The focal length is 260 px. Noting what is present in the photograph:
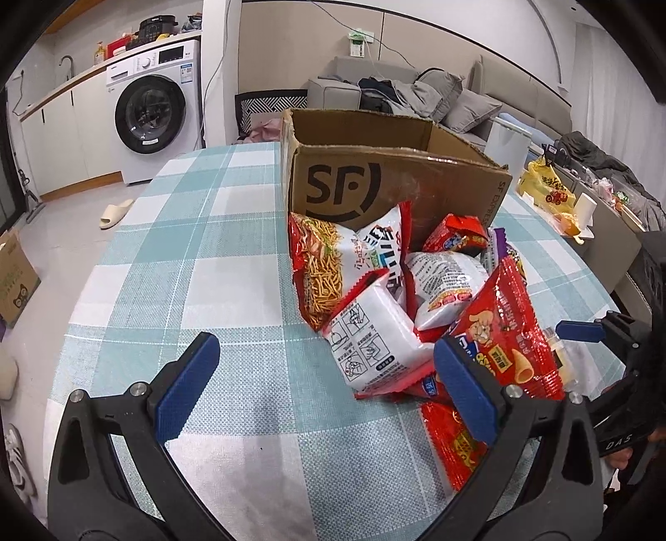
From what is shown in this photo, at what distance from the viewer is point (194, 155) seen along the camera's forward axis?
1.492ft

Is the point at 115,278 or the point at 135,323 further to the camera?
the point at 115,278

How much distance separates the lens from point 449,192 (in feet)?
0.646

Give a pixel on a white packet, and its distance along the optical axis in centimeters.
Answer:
[374, 341], 13.4 centimeters

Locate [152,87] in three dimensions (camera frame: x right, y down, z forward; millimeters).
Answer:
(-1010, -1009, 964)

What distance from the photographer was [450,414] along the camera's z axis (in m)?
0.117

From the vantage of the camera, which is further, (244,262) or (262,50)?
(262,50)

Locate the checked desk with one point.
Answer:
(187, 266)

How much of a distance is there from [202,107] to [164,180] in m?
1.220

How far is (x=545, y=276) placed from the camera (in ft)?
0.804

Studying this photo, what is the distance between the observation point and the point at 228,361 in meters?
0.160

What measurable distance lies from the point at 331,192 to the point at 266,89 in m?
2.061

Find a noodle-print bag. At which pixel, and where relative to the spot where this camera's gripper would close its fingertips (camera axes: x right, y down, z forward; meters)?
[320,266], offset (-0.003, -0.031, 0.042)

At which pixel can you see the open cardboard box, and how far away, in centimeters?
(386, 183), 19.0 centimeters

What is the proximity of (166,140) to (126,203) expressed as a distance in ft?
1.466

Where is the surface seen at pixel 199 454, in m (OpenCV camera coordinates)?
(-0.075, 0.114, 0.105)

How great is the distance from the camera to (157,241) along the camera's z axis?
9.68 inches

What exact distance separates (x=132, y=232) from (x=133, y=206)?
0.259 ft

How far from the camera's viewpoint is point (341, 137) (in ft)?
0.974

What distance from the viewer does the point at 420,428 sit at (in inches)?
5.22

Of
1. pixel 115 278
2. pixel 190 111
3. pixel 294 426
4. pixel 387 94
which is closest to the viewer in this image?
pixel 294 426
